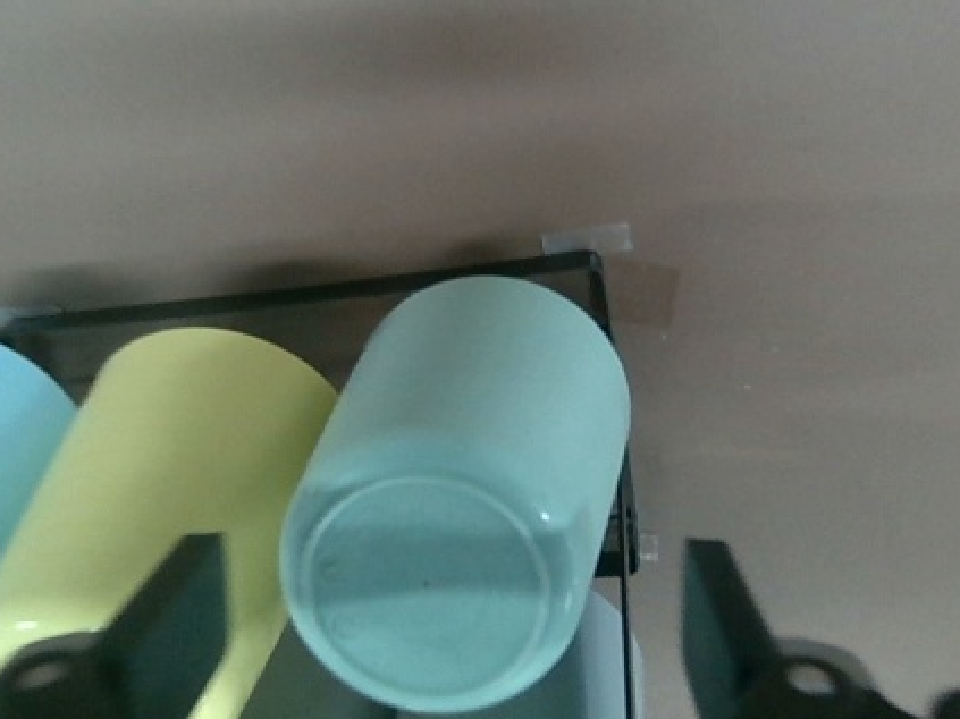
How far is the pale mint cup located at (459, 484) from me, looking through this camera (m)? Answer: 0.150 m
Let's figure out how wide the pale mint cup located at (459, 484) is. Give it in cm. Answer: 5.9 cm
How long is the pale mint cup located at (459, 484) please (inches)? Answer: 3.7 in
